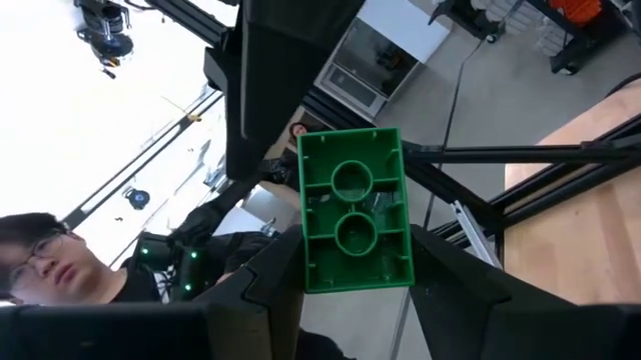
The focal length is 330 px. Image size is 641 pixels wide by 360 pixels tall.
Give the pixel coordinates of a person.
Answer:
[40,260]

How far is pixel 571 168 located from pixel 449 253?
56.1cm

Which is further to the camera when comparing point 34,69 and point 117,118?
point 117,118

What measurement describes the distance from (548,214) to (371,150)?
1.811 feet

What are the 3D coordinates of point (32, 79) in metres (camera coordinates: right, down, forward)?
(-1.893, -0.671, 2.093)

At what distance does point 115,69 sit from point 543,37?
3.26m

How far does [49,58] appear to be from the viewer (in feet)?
7.00

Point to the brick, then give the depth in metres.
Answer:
(357, 209), 0.099 metres

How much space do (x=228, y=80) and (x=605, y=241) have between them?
1.628 ft

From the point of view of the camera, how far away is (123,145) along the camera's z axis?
10.284 feet

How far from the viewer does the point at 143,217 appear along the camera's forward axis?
10.728 feet

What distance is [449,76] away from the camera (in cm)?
445.5

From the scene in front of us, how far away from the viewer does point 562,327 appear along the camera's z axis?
42 mm

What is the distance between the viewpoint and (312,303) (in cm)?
398.8

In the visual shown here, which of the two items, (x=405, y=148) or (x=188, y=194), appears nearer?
(x=405, y=148)

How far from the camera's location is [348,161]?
9.4cm

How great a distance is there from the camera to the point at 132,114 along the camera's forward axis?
305.1cm

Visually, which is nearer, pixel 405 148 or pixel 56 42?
pixel 405 148

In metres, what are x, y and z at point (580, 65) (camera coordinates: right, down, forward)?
(1.742, -0.786, 2.155)
